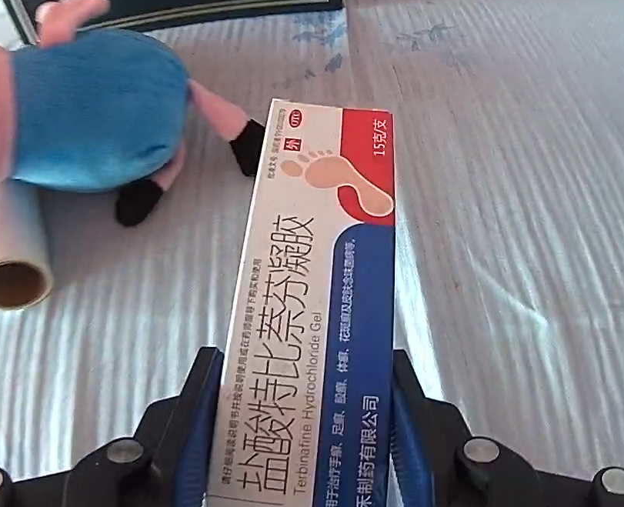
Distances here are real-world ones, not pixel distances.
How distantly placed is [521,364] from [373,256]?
0.420 feet

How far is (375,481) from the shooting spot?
93 millimetres

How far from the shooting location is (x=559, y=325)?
20.9 centimetres

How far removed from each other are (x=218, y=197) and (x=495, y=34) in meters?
0.25

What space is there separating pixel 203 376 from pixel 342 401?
32 millimetres

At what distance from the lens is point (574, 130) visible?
27.3cm

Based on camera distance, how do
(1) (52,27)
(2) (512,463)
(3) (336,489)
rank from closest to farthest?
(2) (512,463) → (3) (336,489) → (1) (52,27)

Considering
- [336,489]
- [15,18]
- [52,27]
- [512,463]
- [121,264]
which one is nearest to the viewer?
[512,463]

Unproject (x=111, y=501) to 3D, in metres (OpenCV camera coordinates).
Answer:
(-0.031, 0.039, 0.062)

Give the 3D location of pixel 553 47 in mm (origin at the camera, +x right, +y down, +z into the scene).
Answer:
(196, -164, 320)

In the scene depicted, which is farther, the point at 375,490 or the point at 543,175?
the point at 543,175

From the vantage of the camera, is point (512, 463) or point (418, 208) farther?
point (418, 208)

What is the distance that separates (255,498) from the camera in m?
0.09

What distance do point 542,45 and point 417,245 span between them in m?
0.23

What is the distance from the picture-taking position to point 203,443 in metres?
0.09

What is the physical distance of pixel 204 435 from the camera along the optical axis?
9.2 cm

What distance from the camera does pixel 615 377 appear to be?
7.61 inches

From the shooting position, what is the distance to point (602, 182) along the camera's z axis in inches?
9.90

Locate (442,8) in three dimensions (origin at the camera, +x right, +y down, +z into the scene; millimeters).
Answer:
(110, -203, 347)

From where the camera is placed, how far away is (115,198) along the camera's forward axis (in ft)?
0.84

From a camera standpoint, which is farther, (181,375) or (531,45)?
(531,45)

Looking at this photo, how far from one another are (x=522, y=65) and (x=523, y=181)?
11.7 centimetres

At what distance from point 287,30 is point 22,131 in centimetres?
22.0
